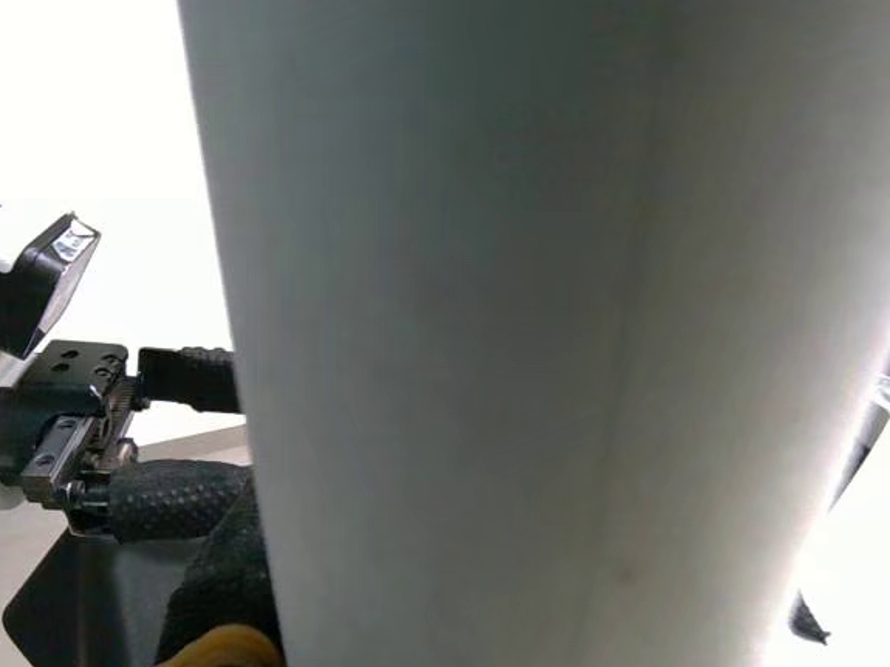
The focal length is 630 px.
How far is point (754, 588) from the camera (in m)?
0.057
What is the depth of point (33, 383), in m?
0.214
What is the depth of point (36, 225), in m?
0.201
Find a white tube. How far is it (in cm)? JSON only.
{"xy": [554, 251], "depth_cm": 4.5}
